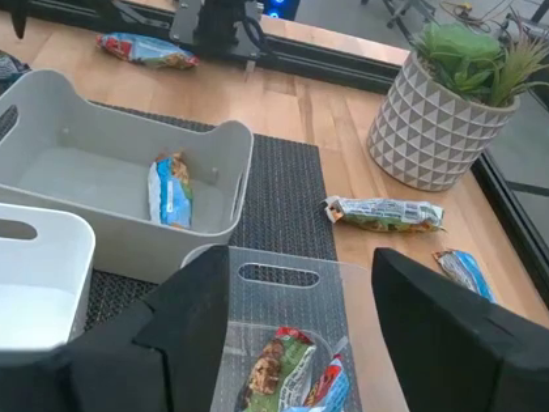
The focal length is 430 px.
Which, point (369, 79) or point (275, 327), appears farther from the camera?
point (369, 79)

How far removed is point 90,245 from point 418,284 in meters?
0.214

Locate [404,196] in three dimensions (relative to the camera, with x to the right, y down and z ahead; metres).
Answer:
(0.153, -0.011, 0.501)

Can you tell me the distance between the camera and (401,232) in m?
0.456

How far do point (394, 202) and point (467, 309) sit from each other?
383 millimetres

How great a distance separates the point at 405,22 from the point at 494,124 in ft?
10.926

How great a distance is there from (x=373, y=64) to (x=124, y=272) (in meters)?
0.526

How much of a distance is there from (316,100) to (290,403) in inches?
16.92

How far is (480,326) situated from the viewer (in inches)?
2.64

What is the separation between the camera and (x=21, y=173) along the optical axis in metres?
0.355

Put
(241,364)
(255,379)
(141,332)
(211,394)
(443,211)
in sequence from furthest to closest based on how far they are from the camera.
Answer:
(443,211) > (241,364) > (255,379) > (211,394) > (141,332)

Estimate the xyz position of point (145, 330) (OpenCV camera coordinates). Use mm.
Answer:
(-20, 19, 63)

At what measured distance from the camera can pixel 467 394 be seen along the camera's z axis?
6.7cm

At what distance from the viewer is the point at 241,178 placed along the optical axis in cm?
35.7

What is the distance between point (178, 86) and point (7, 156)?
0.248m

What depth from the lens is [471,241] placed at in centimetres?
48.0

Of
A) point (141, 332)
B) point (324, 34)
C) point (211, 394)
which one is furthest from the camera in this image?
point (324, 34)

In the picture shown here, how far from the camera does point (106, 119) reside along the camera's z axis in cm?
39.4

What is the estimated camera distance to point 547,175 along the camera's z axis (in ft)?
8.178

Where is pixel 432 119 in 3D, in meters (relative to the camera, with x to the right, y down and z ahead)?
(0.168, -0.093, 0.455)

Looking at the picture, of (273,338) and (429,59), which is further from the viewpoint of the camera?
(429,59)

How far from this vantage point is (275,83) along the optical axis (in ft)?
1.971

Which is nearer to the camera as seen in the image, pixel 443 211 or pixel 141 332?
pixel 141 332
